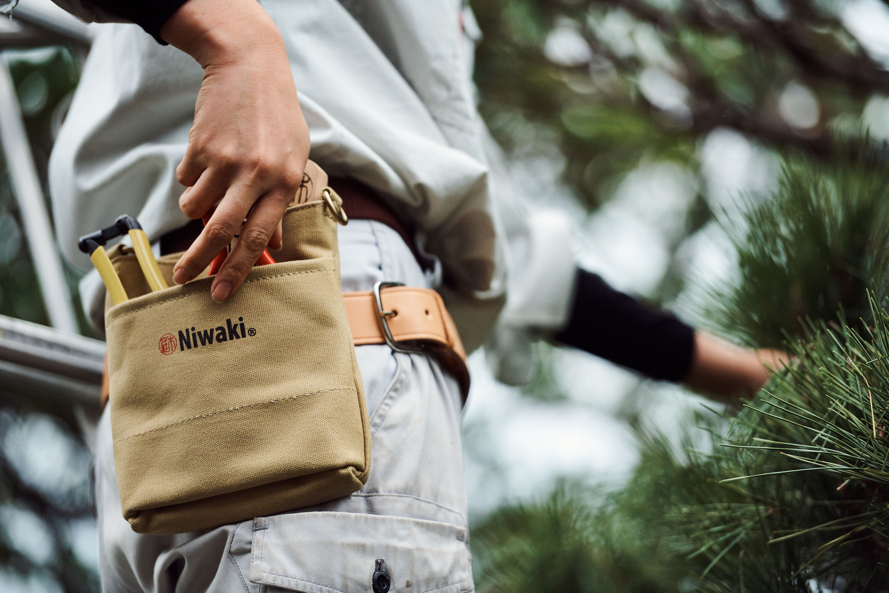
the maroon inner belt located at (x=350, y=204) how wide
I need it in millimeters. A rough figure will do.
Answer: Just about 32 mm.
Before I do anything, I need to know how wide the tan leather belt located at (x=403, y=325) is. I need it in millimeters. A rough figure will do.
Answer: Something like 48 mm.
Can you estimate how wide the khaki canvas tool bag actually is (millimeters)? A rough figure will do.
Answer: Around 184 mm across.
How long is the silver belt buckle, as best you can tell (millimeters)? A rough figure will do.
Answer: Somewhere around 53 mm.
